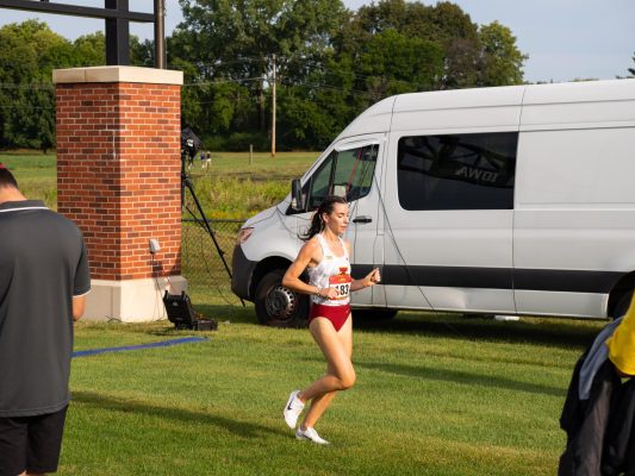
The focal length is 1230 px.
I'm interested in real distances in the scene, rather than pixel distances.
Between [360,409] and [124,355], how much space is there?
373cm

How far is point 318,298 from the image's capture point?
7988mm

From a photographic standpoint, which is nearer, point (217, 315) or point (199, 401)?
point (199, 401)

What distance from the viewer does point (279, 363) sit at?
1187 cm

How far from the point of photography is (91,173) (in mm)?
15879

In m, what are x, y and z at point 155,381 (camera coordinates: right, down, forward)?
(-1.40, 1.24, 10.63)

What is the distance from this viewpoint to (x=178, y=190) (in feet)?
53.9

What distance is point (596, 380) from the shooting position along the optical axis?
4483 millimetres

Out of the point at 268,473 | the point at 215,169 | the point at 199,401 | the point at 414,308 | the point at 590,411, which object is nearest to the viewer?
the point at 590,411

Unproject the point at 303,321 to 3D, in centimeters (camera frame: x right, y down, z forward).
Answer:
(-18, 103, 1508)

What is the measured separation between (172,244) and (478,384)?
671 centimetres

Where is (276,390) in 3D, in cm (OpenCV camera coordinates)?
(-34, 127, 1021)

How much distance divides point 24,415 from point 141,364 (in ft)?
22.3

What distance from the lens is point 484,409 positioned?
9.47 meters

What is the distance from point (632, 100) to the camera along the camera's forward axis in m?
12.8

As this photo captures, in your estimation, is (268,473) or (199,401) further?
(199,401)

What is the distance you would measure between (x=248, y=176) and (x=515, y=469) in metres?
55.9

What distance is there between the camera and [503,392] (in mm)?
10396

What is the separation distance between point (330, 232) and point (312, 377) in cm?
312

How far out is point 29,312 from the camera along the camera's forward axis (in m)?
4.94

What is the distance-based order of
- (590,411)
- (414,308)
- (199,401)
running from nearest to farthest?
1. (590,411)
2. (199,401)
3. (414,308)

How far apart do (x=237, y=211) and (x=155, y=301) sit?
19146 millimetres

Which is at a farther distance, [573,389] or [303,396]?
[303,396]
